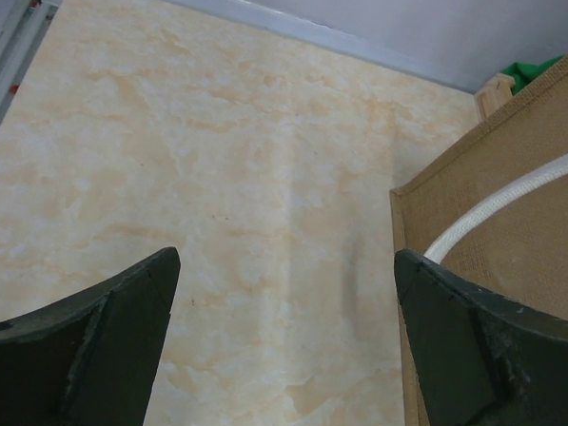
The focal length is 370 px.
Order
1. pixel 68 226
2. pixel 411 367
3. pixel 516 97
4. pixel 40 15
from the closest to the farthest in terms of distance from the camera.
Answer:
pixel 516 97, pixel 68 226, pixel 411 367, pixel 40 15

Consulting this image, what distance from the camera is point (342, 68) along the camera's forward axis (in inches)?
20.96

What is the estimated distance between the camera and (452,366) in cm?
9.8

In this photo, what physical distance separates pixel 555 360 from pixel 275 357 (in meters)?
0.307

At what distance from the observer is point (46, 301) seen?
0.307 metres

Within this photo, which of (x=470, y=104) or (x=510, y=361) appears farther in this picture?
(x=470, y=104)

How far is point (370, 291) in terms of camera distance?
399 millimetres

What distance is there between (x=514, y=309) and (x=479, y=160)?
0.291 metres

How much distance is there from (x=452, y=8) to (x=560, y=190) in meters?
0.378

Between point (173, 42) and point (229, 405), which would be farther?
point (173, 42)

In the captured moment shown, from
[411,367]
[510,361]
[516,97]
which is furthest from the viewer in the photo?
[411,367]

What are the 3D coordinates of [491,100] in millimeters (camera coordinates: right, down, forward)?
(316, -172, 560)

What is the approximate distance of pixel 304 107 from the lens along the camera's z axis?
48.0 cm

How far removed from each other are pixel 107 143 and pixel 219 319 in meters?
0.213

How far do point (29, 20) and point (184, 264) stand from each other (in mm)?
359

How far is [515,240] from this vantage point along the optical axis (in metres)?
0.290

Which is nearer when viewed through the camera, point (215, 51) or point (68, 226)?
point (68, 226)

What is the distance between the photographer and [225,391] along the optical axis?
32.0 cm

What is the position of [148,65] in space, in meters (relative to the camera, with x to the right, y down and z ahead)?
(-0.160, -0.175, 0.436)

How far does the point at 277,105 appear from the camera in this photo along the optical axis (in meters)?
0.468

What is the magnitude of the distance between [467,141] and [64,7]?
47.8cm

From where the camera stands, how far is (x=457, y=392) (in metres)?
0.096

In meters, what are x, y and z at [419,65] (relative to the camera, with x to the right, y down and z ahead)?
(0.215, -0.236, 0.587)
